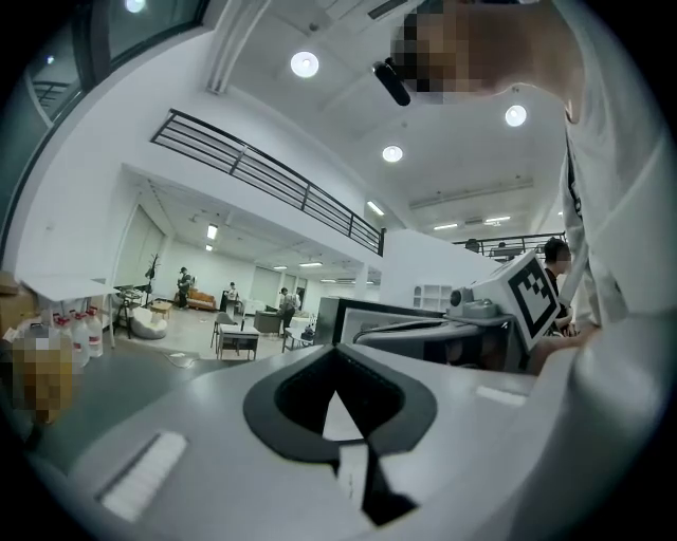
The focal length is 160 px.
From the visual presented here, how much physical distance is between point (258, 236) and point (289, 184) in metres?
1.556

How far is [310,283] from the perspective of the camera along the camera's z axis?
687.5cm

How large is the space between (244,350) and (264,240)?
2673mm

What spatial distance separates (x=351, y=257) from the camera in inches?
159.72

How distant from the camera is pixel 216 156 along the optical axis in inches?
79.87

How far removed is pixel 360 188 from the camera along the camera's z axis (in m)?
4.901

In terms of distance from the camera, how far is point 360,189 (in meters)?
4.898

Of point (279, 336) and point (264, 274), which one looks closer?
point (279, 336)

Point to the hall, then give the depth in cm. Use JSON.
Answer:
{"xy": [238, 339], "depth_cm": 230.9}

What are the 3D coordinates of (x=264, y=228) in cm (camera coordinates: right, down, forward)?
(-155.7, -83.6, 337.7)

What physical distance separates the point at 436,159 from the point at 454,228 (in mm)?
3989

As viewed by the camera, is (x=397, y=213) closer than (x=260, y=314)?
No

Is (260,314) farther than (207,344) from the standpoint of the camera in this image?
Yes

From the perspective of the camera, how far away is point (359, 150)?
439.7 centimetres

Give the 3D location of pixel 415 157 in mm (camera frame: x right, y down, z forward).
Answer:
(2552, -3409, 4141)

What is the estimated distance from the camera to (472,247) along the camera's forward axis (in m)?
4.368

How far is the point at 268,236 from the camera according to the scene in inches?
148.21

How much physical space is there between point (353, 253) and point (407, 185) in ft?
12.135
